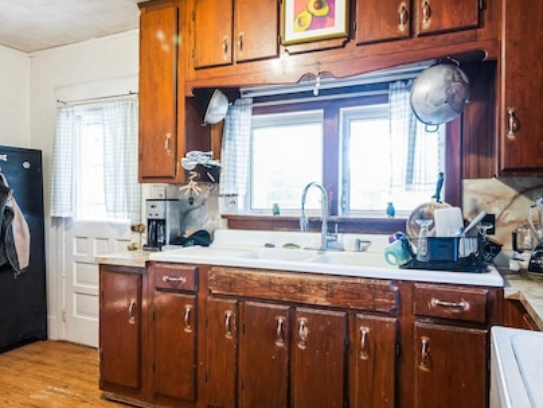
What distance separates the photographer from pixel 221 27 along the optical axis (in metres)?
2.44

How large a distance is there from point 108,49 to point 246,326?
256 centimetres

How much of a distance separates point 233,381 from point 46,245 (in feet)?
7.83

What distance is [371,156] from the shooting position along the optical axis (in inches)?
96.7

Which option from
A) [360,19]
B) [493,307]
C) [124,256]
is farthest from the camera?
[124,256]

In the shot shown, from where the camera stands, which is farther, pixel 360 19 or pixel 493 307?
pixel 360 19

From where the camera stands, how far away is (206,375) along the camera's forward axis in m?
2.21

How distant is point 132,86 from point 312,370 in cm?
248

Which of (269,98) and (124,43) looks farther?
(124,43)

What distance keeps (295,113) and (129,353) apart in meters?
1.77

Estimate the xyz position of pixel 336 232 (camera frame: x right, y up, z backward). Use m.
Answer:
(0.39, -0.17, -2.45)

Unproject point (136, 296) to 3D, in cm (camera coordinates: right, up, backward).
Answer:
(-78, -54, -241)

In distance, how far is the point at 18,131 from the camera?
369 centimetres

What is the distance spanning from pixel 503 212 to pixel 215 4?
201 cm

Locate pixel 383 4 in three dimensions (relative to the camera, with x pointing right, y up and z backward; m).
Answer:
(0.56, 0.99, -2.02)

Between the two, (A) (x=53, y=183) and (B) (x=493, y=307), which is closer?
(B) (x=493, y=307)

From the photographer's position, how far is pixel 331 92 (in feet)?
8.27

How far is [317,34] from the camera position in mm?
2161

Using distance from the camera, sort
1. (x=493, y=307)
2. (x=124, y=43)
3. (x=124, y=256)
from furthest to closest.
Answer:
(x=124, y=43)
(x=124, y=256)
(x=493, y=307)

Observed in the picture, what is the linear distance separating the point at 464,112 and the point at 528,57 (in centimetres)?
44

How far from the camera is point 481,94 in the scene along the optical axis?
212 centimetres

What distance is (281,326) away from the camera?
2009 mm

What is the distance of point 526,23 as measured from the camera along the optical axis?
1757 mm
